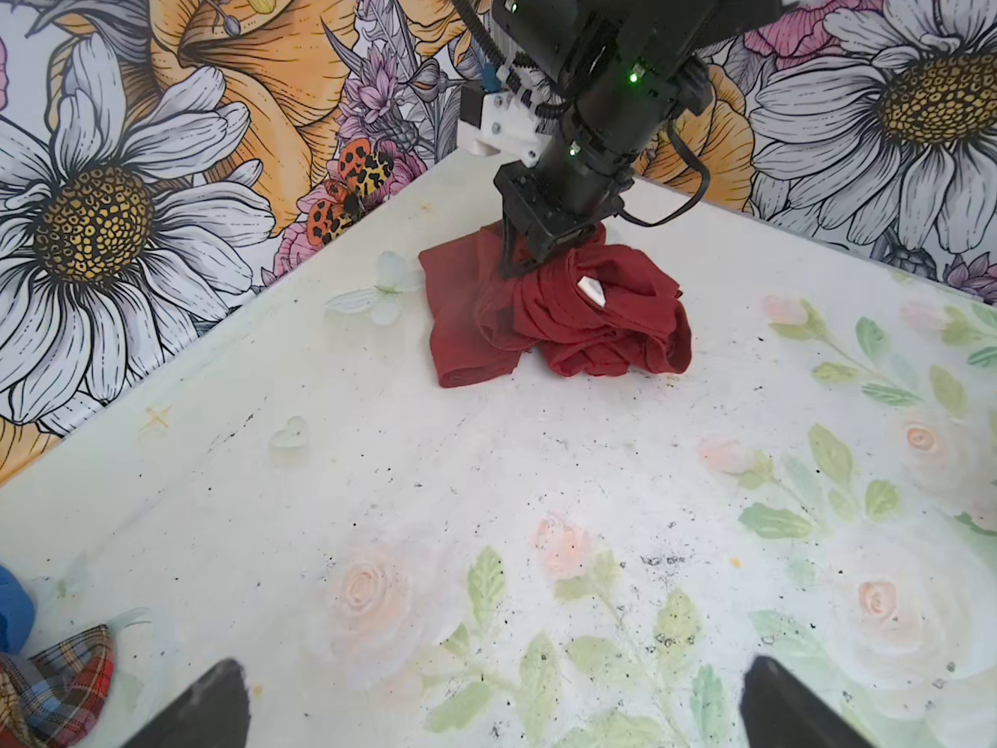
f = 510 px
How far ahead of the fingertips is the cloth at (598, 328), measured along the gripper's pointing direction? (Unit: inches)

14.3 inches.

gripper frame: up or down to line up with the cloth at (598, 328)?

Down.

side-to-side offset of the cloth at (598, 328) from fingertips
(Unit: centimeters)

9.4 centimeters to the right.

